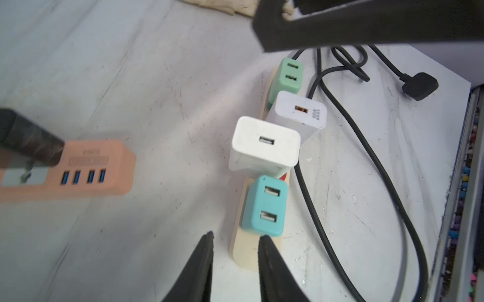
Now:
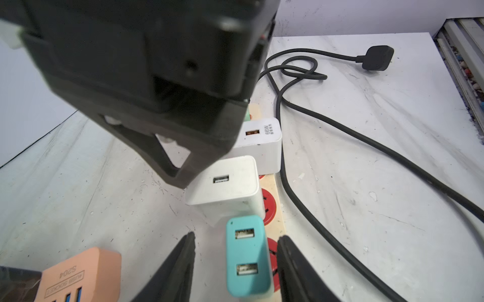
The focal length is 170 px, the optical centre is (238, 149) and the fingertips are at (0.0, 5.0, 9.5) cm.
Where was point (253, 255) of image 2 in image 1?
[275, 209]
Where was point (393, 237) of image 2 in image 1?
[354, 231]
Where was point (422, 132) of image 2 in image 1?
[413, 169]
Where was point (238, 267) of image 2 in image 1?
[261, 212]
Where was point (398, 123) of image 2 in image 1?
[401, 153]
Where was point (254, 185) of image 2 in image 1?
[294, 158]
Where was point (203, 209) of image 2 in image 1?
[241, 157]
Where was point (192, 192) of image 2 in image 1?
[239, 139]
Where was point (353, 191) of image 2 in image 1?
[342, 189]
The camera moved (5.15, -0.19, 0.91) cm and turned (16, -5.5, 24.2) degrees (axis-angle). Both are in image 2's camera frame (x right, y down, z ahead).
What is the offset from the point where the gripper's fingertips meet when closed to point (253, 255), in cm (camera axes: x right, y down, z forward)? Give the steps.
In image 1: (275, 209)
Lens distortion: small
Without the rotation = (275, 209) rotated by (-16, 5.5, -24.2) degrees = (335, 242)
Shift in x = 335 - 253 = 82 px
Pixels from centre = 335 - 238 = 97 px
Depth = (focal length × move right - pixels from centre × move ahead) / shift = (170 × 5.15 - 97 × 0.91) / 82 = (875.5 - 88.27) / 82 = 787.23 / 82 = 9.6 cm
Right of the camera ≈ 0.9 cm
Down from the camera ≈ 5.7 cm
From the fingertips = (right, down, depth) - fingertips = (0.9, 5.7, 9.6) - (0.0, 5.0, 9.5) = (0.9, 0.7, 0.1) cm
If I closed now, would that point be between the fingertips? yes
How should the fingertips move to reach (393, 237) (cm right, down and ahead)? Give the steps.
In image 1: (354, 231)
Lens distortion: small, but non-square pixels can throw off triangulation
Depth ≈ 15.5 cm
Right of the camera ≈ 14.2 cm
Down from the camera ≈ 7.6 cm
From the fingertips = (right, down, depth) - fingertips = (14.2, 7.6, 15.5) - (0.0, 5.0, 9.5) = (14.2, 2.6, 6.0) cm
If I closed now, would that point be between the fingertips? no
